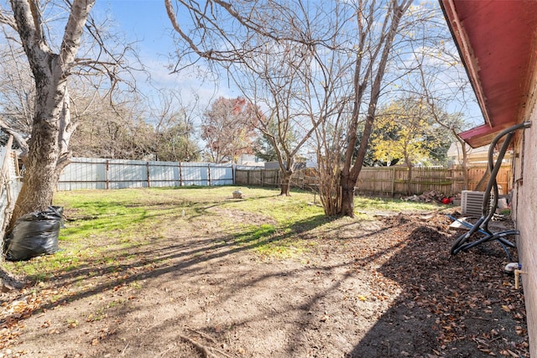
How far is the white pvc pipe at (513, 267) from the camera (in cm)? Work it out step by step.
Opposite edges: (503, 270), (521, 264)
Actual size ~ 17.7 cm
Apparent size = sqrt((521 - 503)**2 + (270 - 264)**2) = 19 px
Focal length ~ 240 px
Distance = focal length * actual size / apparent size = 240 * 17.7 / 19 = 223.6 cm
